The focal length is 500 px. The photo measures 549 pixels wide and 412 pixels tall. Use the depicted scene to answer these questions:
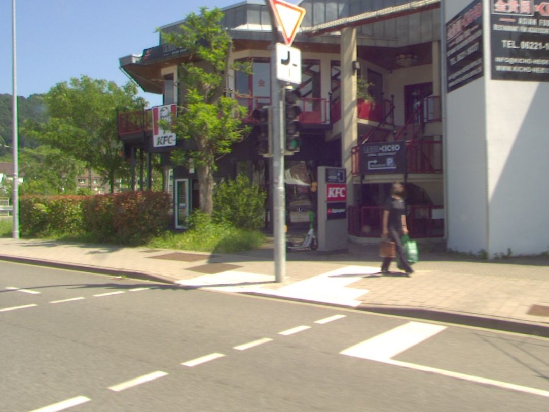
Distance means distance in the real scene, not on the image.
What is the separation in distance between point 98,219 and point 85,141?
1088 centimetres

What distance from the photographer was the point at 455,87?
11745 mm

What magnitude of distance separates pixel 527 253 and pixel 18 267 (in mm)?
11401

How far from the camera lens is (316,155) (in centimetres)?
2020

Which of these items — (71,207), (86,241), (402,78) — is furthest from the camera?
(402,78)

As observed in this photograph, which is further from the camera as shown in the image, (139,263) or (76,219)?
(76,219)

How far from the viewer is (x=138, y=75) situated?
80.5 ft

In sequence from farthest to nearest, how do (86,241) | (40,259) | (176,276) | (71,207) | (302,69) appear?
(71,207) → (86,241) → (40,259) → (176,276) → (302,69)

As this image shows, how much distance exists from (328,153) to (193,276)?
11.4 metres

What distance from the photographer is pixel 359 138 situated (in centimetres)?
2005

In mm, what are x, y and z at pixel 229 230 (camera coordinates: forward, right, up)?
(14378, -1207, -643)

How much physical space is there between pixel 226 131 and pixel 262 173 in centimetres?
1764

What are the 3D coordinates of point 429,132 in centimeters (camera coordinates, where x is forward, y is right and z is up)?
(1808, 587, 267)

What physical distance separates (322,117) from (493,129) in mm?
10646

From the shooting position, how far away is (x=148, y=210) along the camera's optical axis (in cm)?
1499

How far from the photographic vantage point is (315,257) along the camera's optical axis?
11.8 meters

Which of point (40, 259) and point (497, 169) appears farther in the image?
point (40, 259)

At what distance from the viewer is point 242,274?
10.0 metres

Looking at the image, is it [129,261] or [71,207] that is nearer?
[129,261]

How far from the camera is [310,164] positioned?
951 inches

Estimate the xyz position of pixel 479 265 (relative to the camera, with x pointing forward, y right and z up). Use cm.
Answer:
(974, 418, -118)

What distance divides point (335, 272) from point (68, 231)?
12.0 meters

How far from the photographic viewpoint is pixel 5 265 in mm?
12790
